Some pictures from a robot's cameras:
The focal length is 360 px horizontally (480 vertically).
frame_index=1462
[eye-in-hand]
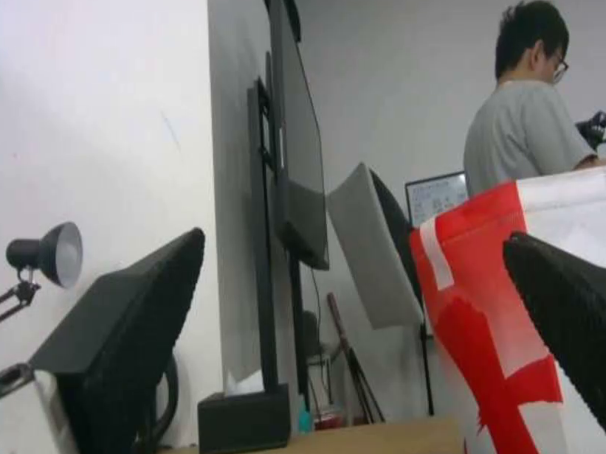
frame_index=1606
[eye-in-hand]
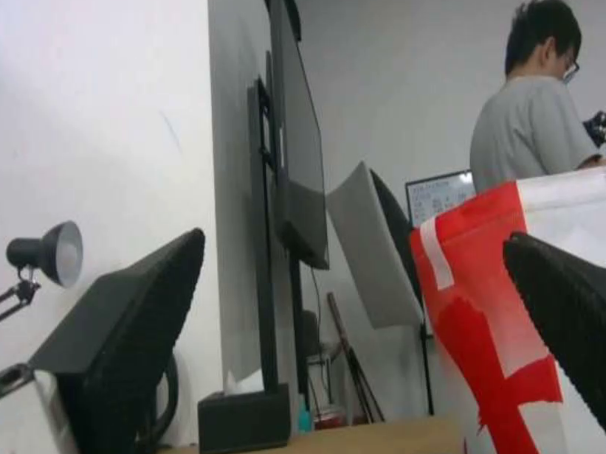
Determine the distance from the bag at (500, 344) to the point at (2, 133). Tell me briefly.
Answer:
1.44 m or so.
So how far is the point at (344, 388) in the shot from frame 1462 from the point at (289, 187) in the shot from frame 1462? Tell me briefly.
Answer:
Roughly 2.13 m in a straight line.
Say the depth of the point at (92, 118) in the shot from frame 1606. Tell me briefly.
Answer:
About 1.13 m from the camera.
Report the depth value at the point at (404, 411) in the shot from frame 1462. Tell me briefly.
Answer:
2.72 m from the camera.
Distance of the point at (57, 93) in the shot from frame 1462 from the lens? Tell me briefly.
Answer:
Depth: 1.16 m.
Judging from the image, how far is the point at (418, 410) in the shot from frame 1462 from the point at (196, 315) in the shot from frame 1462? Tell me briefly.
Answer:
Around 2.27 m, point to point.
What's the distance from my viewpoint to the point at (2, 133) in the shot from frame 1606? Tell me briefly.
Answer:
Depth: 1.18 m.
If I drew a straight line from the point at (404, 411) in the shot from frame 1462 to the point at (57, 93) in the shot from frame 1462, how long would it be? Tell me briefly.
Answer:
It comes to 2.61 m.
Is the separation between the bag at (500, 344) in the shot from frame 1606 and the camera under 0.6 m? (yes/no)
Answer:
Yes
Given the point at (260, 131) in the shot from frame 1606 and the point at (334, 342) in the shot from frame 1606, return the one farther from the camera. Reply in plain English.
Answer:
Looks like the point at (334, 342) in the shot from frame 1606.
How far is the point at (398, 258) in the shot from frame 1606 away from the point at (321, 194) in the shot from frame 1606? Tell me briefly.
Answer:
roughly 0.48 m
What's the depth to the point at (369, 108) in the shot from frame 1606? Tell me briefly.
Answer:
3.12 m, roughly.
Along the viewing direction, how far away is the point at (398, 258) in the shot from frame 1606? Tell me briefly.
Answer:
About 1.75 m.
